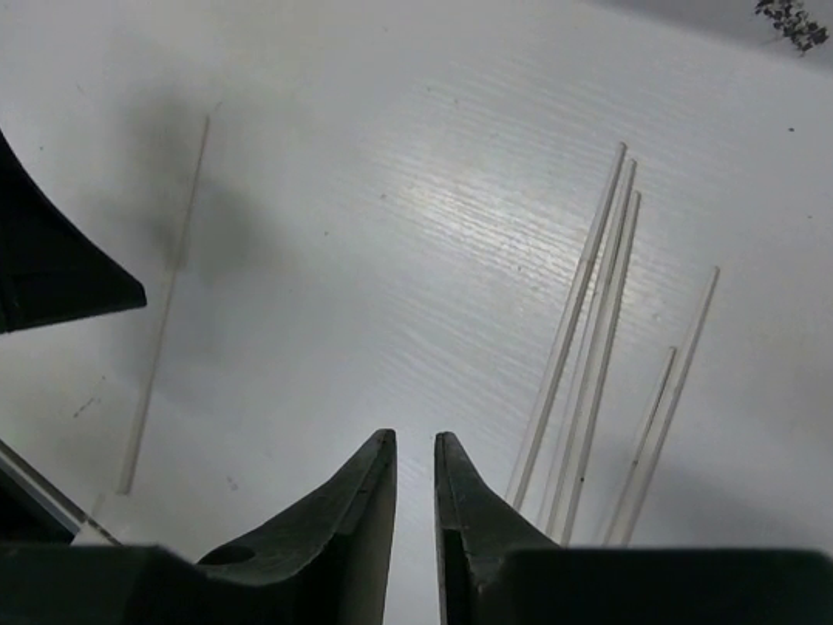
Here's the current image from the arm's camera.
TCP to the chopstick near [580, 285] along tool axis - 113 mm
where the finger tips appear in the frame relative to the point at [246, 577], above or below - Above
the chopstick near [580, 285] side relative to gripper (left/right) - Right
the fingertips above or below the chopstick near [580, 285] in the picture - Below
